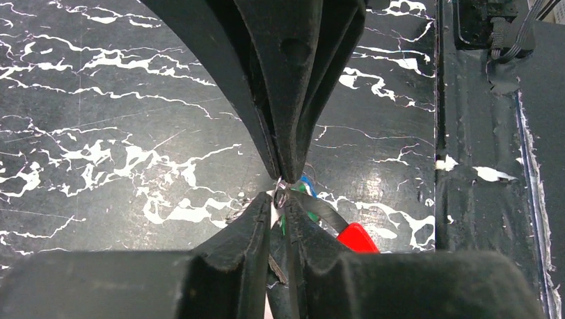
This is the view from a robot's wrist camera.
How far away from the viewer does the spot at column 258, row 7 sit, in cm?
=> 6.7
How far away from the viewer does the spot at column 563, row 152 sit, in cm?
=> 24.0
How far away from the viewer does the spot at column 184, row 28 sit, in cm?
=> 8.1
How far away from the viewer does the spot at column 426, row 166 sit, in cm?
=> 23.8
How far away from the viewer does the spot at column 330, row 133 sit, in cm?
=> 25.2
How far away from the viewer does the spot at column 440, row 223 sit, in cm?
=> 22.1
